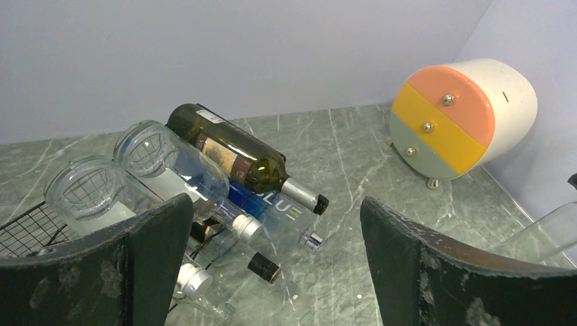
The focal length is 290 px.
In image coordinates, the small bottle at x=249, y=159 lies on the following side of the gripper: left.
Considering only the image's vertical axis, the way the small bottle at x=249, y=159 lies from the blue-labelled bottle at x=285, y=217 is up.
